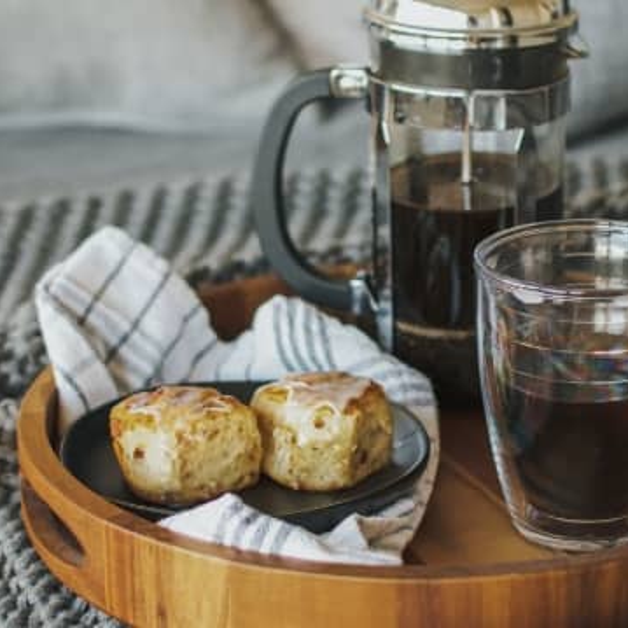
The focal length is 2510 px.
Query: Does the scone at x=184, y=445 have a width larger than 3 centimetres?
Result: Yes
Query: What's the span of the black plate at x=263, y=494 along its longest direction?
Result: The estimate for the length of the black plate at x=263, y=494 is 14.5 centimetres.
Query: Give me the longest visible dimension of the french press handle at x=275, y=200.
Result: The true length of the french press handle at x=275, y=200, not its pixel size, is 10.1 centimetres.
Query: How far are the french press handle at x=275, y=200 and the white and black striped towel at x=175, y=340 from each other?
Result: The 3D distance between the french press handle at x=275, y=200 and the white and black striped towel at x=175, y=340 comes to 7.9 centimetres.
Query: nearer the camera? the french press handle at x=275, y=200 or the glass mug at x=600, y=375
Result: Between the french press handle at x=275, y=200 and the glass mug at x=600, y=375, the lens is nearest to the glass mug.
